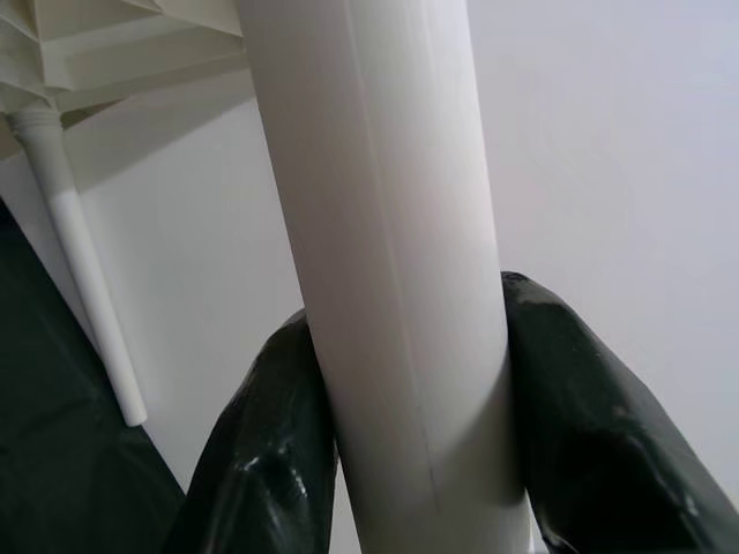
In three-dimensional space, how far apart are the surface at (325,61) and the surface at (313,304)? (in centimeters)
Around 3.3cm.
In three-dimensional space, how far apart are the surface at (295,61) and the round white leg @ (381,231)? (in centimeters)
Around 2.5cm.
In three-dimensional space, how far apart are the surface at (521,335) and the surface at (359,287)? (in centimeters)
Around 2.5cm.
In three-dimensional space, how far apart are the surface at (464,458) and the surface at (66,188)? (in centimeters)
Around 56.8cm.
